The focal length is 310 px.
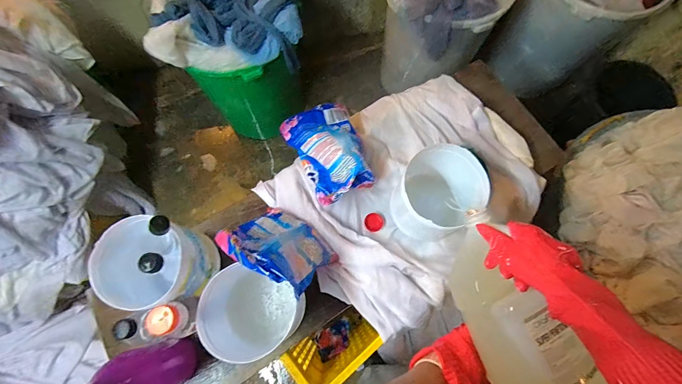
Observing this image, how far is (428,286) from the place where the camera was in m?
0.665

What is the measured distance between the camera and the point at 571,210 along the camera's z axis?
33.83 inches

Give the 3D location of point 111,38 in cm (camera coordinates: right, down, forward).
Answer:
(-97.1, -65.1, 132.1)

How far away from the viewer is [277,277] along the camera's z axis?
1.540 ft

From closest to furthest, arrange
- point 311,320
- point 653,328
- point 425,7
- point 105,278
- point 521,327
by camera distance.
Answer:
point 521,327
point 105,278
point 311,320
point 653,328
point 425,7

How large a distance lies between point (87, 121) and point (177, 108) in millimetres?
476

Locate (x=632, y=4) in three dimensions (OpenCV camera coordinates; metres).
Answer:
(0.936, -0.601, 1.003)

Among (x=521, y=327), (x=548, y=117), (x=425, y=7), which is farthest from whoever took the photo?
(x=548, y=117)

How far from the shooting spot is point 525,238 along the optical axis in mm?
413

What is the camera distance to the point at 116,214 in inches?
47.73

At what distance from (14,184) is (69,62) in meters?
0.455

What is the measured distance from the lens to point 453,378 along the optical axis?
439 mm

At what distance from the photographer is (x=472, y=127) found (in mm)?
699

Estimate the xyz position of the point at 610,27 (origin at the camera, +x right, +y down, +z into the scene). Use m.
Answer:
(0.884, -0.540, 1.023)

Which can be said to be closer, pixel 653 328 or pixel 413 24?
pixel 653 328

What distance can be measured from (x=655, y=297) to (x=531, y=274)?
0.676 meters

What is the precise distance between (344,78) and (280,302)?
115.7cm

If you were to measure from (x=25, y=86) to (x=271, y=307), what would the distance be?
0.951m

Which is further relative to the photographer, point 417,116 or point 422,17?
point 422,17

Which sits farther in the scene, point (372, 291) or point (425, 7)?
point (425, 7)

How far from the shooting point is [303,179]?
706 millimetres

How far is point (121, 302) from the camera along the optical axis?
0.541 m

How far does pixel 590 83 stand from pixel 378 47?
866 mm
